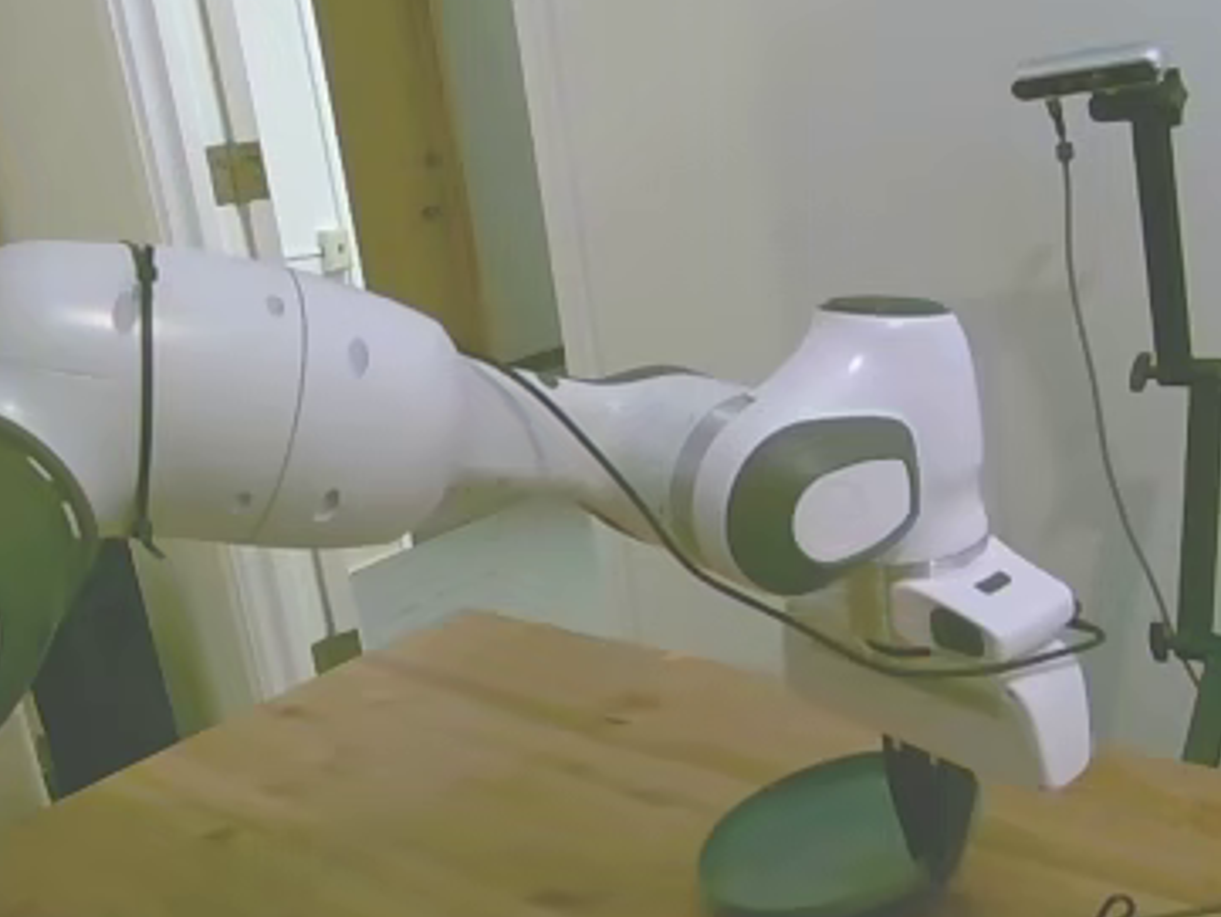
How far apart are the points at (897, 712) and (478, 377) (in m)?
0.309
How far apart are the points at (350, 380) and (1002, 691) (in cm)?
37.7
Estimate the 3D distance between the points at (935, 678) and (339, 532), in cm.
35.7
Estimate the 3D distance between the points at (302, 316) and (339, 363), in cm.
2.3
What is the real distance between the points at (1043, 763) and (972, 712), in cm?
4.7
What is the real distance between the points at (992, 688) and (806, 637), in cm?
13.6
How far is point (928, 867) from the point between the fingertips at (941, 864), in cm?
1.1
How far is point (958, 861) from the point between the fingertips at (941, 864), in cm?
1.1
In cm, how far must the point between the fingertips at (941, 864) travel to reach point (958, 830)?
3.2
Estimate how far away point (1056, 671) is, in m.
0.667
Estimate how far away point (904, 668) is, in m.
0.735
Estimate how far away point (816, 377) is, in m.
0.638
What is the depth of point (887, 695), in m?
0.749
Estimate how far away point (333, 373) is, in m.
0.473
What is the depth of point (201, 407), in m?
0.453
